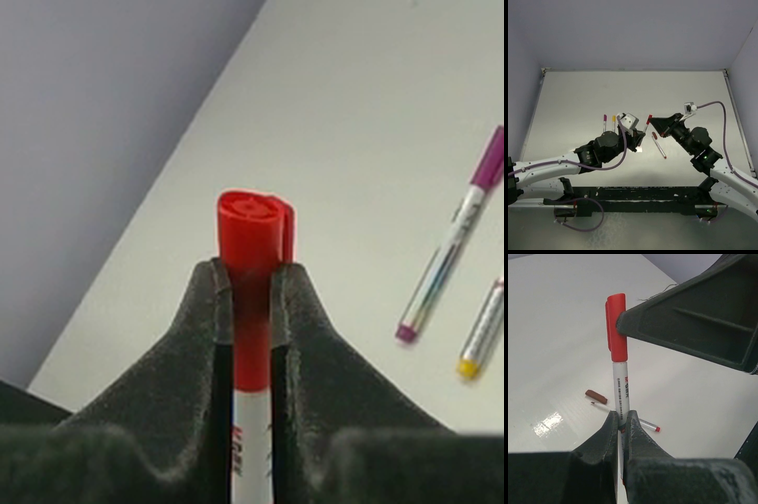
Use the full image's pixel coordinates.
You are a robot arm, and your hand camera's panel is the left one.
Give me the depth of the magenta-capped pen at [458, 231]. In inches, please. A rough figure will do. 19 inches
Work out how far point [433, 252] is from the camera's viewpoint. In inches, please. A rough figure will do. 19 inches
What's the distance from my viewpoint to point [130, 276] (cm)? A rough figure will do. 74 centimetres
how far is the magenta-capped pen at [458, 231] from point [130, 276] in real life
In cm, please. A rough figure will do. 36 centimetres
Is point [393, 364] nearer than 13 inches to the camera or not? no
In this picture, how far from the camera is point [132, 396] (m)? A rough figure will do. 0.09 metres
